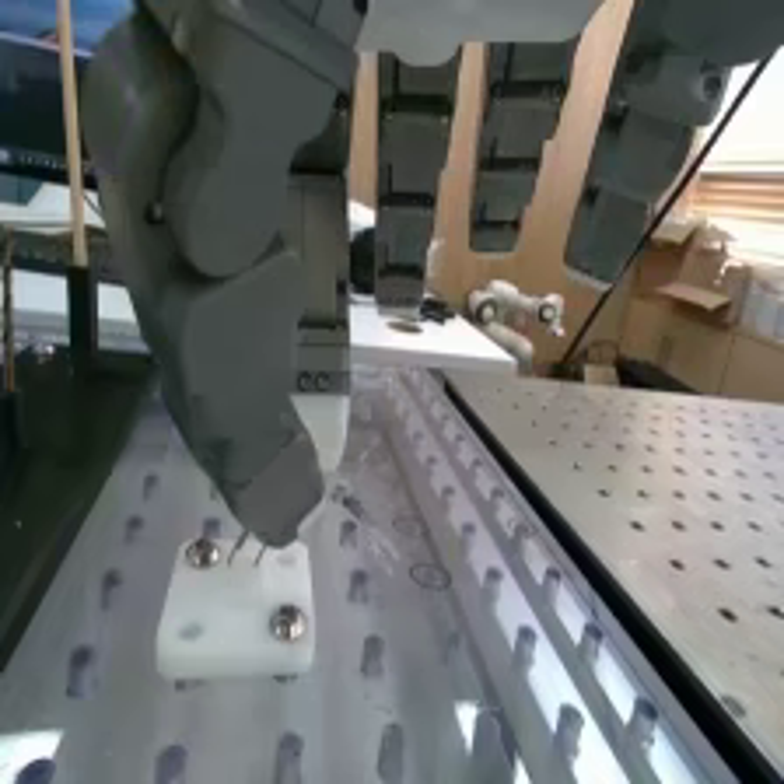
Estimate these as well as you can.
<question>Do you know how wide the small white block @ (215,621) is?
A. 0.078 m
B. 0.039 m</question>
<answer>B</answer>
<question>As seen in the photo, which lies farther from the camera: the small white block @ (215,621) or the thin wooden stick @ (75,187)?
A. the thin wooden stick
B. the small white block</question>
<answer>A</answer>
